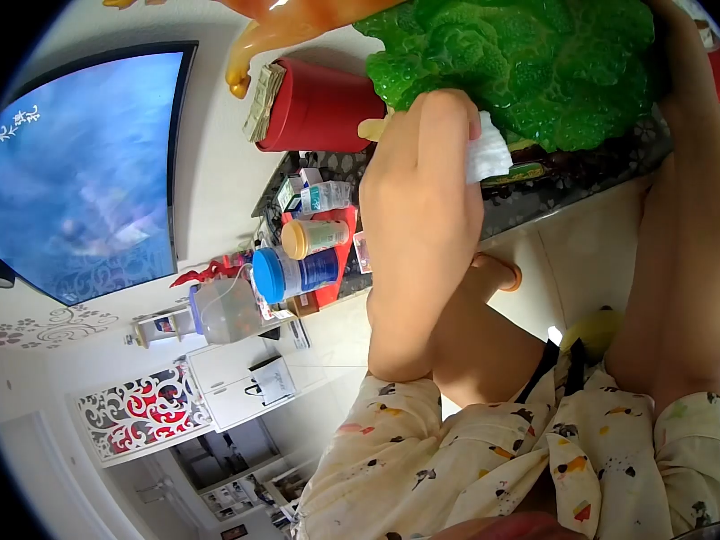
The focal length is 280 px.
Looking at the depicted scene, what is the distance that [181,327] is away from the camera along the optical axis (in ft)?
6.44

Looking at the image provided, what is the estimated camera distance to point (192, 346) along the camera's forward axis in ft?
6.59

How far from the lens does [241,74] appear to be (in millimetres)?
142

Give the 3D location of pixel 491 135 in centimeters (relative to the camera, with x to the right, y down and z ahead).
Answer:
(6.8, -7.3, 12.4)

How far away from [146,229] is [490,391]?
95.9 centimetres

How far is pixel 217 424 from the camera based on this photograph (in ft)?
6.38

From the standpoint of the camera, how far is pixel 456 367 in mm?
382

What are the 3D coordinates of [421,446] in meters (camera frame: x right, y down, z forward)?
(0.061, 0.187, 0.246)

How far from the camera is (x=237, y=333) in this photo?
126.6 centimetres

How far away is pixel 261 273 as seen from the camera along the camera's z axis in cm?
59.4

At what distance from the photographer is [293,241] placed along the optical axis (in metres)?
0.53

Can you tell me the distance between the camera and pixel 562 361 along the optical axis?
37.5 cm

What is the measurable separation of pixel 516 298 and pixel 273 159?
78.3 cm

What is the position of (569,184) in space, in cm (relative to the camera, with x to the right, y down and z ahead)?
(26.2, -11.4, 26.5)
